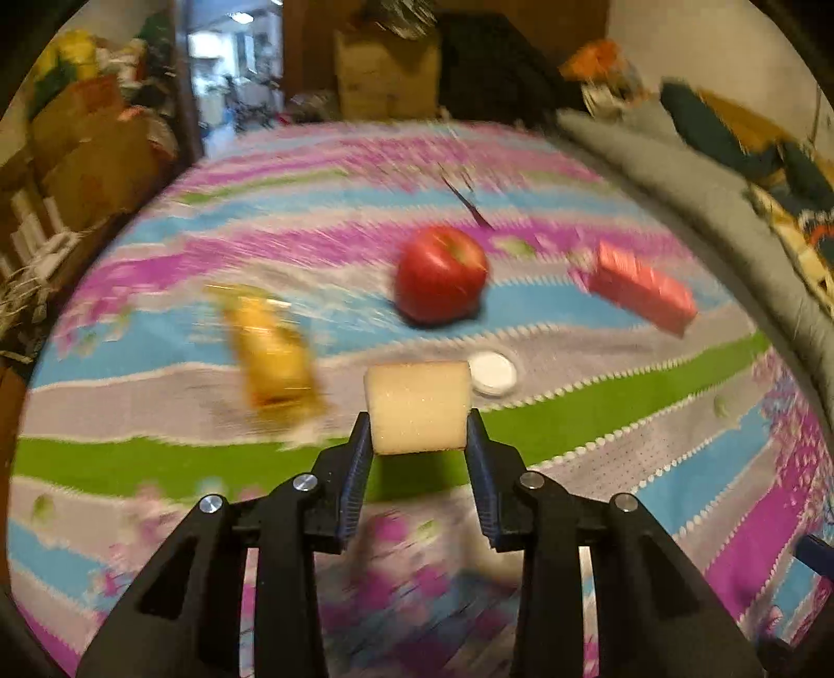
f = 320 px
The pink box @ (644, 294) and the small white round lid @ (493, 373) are 201 mm apart.
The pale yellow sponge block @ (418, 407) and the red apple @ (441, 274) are 139 mm apart.
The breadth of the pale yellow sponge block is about 36 mm.
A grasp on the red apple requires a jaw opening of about 75 mm.
